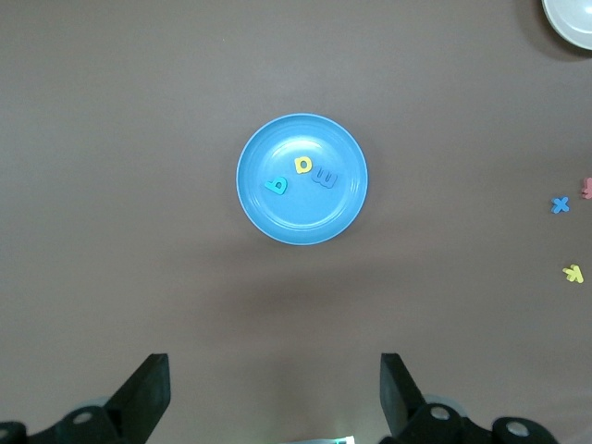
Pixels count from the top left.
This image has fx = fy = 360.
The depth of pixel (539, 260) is 59.1 cm.
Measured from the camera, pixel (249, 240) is 58.1 cm away.
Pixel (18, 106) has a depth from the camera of 53.9 cm.
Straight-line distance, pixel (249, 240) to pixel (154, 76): 28.6 cm.
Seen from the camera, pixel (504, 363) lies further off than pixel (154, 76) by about 9.5 cm.
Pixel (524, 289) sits 60.1 cm from the camera.
